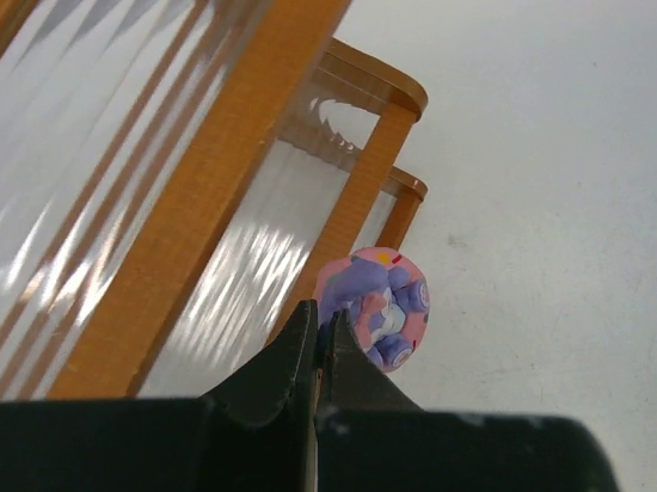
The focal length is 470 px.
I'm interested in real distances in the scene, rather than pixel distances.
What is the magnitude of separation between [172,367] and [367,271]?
0.917 feet

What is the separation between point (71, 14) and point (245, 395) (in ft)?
0.52

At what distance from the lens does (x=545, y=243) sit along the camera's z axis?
17.67 inches

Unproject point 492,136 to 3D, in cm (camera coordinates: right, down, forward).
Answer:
(16.3, -10.8, 46.5)

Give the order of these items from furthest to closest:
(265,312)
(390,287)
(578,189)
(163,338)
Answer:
(578,189) > (265,312) > (390,287) > (163,338)

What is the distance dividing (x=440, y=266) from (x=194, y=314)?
0.23m

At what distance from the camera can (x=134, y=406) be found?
3.4 centimetres

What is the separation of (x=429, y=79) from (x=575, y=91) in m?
0.15

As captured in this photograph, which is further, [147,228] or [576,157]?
[576,157]

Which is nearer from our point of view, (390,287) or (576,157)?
(390,287)

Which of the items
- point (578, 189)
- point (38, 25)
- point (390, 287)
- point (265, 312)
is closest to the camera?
point (38, 25)

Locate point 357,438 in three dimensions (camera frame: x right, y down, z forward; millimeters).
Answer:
(2, 13, 31)

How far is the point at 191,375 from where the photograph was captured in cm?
40.1

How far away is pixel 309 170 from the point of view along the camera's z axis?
17.41 inches

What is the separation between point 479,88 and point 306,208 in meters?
0.21

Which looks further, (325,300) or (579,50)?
(579,50)

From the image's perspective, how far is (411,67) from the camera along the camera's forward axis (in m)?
0.47

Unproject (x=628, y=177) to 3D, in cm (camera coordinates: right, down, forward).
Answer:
(30.4, -7.0, 46.6)

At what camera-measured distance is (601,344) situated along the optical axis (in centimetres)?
43.5

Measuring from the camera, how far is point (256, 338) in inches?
16.19

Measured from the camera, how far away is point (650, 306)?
44.4 centimetres

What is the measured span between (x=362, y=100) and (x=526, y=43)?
0.926 feet

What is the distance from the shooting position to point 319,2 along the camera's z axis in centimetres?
15.1
